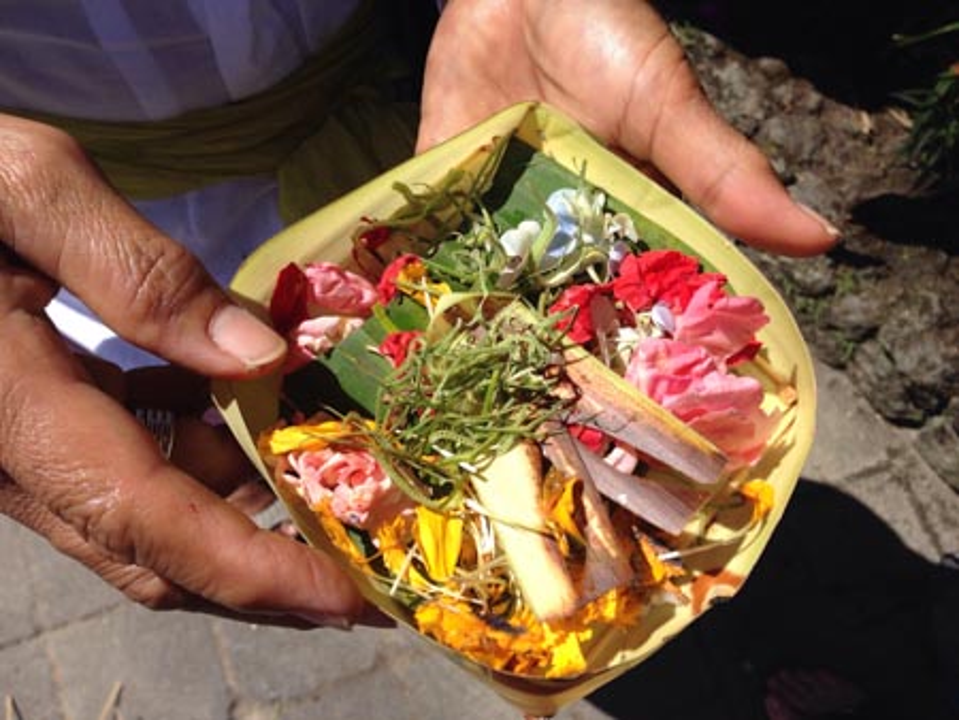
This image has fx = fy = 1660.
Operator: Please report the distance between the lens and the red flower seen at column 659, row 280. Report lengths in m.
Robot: 0.366 m
